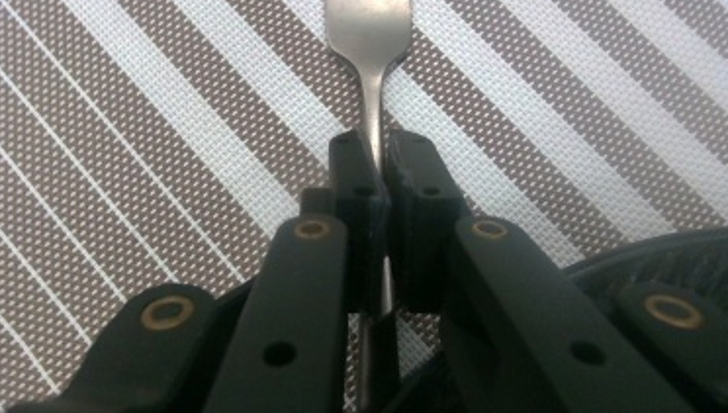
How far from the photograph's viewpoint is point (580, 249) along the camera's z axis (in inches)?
4.35

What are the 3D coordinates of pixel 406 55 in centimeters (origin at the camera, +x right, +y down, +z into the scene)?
(1.1, -3.9, 11.1)

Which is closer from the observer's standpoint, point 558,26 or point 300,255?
point 300,255

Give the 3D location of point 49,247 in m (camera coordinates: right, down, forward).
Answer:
(-0.079, 0.010, 0.104)

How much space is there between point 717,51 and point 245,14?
130mm

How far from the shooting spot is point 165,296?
0.215ft

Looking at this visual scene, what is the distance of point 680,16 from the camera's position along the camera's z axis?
0.399 ft

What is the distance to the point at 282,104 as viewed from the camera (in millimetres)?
112

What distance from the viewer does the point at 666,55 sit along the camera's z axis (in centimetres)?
12.0

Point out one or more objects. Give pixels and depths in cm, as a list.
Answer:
- striped placemat (132,120): 10.9 cm
- metal fork (370,32): 10.4 cm

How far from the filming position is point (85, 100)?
109 mm

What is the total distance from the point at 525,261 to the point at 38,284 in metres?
0.11

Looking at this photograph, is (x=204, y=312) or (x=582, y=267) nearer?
(x=204, y=312)

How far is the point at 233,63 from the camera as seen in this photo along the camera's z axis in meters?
0.11

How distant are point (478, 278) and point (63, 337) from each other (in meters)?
0.10

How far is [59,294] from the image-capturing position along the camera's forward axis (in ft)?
0.34

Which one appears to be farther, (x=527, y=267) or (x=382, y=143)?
(x=382, y=143)

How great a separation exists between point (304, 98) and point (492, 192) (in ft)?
0.18
